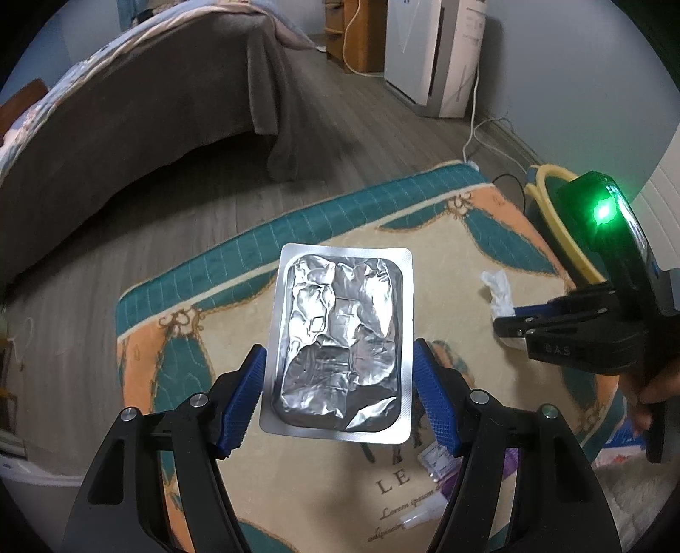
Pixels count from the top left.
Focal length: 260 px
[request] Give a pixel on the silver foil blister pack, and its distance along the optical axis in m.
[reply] (x=340, y=340), 0.111 metres
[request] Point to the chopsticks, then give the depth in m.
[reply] not found
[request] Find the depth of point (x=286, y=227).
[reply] 0.259 metres
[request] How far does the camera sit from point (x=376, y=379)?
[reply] 0.105 metres
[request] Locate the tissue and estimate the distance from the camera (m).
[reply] (x=497, y=289), 0.216 metres
